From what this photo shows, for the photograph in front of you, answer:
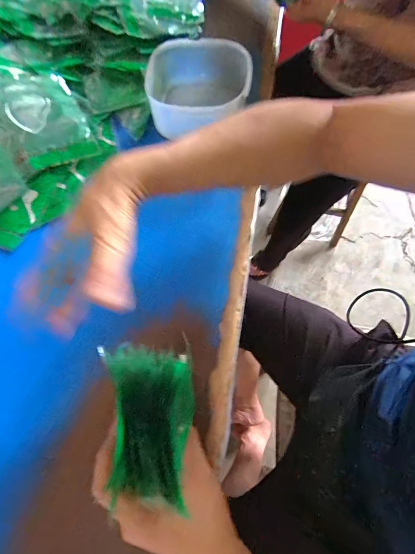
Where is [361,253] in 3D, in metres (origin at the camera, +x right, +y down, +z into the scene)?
(0.628, -0.094, 1.182)

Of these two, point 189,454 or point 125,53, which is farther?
point 125,53

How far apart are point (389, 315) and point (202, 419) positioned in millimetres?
1001

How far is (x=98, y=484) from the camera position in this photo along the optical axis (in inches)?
9.05

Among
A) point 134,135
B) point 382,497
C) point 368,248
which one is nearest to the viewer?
point 382,497

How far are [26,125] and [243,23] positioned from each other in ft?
2.094

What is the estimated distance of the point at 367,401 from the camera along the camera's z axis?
1.402 ft

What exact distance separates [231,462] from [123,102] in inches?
35.32

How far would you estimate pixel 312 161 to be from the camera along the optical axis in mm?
304

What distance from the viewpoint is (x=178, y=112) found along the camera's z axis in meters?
0.432

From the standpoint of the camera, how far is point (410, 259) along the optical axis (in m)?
1.159

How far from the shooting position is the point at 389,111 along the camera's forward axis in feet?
0.820

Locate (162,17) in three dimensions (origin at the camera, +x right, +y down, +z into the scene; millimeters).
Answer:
(-86, -500, 558)

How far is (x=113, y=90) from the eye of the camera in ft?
1.735

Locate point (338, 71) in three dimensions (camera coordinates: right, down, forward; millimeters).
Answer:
(320, -501, 705)

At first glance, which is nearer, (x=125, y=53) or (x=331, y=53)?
(x=125, y=53)

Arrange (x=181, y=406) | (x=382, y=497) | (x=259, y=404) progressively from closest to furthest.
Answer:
1. (x=181, y=406)
2. (x=382, y=497)
3. (x=259, y=404)

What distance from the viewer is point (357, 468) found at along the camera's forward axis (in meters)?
0.408

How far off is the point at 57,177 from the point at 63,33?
0.334 metres

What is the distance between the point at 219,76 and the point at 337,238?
2.729 ft

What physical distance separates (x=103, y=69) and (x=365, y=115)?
0.495 m

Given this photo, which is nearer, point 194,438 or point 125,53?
point 194,438

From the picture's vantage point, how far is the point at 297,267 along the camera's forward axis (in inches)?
45.97
